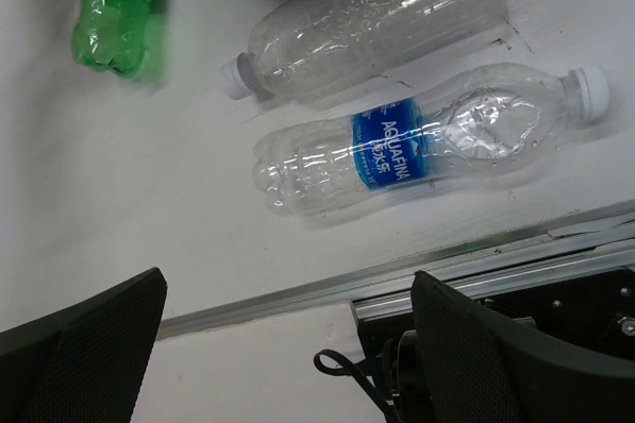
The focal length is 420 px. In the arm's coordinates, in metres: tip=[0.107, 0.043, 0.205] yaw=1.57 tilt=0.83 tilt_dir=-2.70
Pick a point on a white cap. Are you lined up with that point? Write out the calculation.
White cap: pixel (591, 77)
Going straight down, the gripper lands at: (405, 218)
Offset right in the picture: about 0.110 m
Offset up in the picture: about 0.092 m
Picture right, in the arm's axes = (cos(yaw), sin(yaw)) = (cos(1.57), sin(1.57)) = (0.001, 1.000)
Picture up, in the arm's axes = (-sin(yaw), cos(yaw)) = (-1.000, 0.001)
Move = offset right * picture right + offset up * picture up = 0.110 * (0.001, 1.000) + 0.092 * (-1.000, 0.001) = (-0.092, 0.110) m
Goal = tip + move = (0.107, 0.043) + (-0.092, 0.110) = (0.015, 0.153) m
Length of the move = sqrt((-0.092)^2 + 0.110^2) = 0.143 m
Lined up (within 0.02 m)? 0.143 >= 0.02, so no
